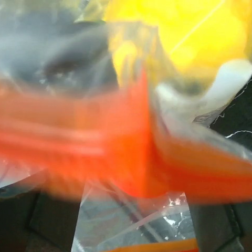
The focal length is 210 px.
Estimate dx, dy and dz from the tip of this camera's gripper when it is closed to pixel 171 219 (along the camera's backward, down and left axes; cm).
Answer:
(-10.3, 9.5, -5.2)

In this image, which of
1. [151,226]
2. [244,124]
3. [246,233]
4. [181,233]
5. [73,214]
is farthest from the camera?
[151,226]

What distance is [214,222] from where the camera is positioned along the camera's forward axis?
8.6 cm

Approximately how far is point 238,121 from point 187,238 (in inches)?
6.05

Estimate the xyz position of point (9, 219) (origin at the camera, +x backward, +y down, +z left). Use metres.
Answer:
(-0.061, 0.028, 0.034)

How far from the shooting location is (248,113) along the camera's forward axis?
0.634 feet

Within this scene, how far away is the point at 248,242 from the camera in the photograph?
6.3 centimetres

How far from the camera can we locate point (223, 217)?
77mm

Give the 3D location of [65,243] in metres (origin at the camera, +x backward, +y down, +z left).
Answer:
(-0.107, 0.061, 0.032)

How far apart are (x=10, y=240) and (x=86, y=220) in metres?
0.285

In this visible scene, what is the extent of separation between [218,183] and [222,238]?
0.069 ft

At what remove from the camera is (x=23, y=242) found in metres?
0.070

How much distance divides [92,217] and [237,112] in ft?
0.835

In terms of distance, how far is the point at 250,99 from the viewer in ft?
0.627

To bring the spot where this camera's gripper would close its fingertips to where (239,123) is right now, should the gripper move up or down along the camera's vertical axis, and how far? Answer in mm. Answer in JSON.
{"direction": "up", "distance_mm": 23}

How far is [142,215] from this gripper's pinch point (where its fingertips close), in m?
0.162

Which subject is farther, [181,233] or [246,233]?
[181,233]

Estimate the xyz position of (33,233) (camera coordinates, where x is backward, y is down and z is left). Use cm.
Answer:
(-7.5, 3.9, 3.3)

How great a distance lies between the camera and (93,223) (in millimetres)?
318

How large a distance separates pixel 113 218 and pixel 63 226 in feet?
0.692

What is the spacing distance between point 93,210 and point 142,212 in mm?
83

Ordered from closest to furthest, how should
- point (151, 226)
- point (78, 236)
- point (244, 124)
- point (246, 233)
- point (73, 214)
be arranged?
1. point (246, 233)
2. point (73, 214)
3. point (244, 124)
4. point (151, 226)
5. point (78, 236)

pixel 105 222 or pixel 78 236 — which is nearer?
pixel 105 222

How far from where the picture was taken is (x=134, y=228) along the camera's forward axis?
28.2 cm

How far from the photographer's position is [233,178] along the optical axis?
0.291 ft

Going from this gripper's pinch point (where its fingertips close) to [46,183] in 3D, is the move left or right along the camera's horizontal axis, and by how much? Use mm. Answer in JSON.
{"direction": "left", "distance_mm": 37}

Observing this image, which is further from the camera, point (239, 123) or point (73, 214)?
point (239, 123)
